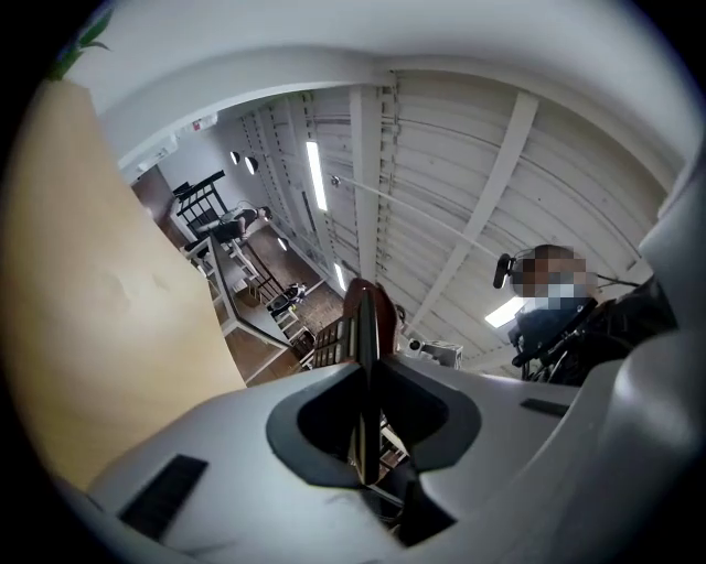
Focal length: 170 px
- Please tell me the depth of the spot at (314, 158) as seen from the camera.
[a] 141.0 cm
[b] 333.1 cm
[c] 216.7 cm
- [c] 216.7 cm
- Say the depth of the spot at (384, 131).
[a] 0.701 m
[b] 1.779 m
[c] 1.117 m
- [b] 1.779 m
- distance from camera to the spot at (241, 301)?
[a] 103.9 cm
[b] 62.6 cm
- [a] 103.9 cm
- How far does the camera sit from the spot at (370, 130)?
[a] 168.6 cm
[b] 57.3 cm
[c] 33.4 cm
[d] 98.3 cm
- [a] 168.6 cm
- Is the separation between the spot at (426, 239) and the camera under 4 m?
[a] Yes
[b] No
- [a] Yes
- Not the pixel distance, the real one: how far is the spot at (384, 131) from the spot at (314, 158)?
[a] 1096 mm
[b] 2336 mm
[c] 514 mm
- [a] 1096 mm
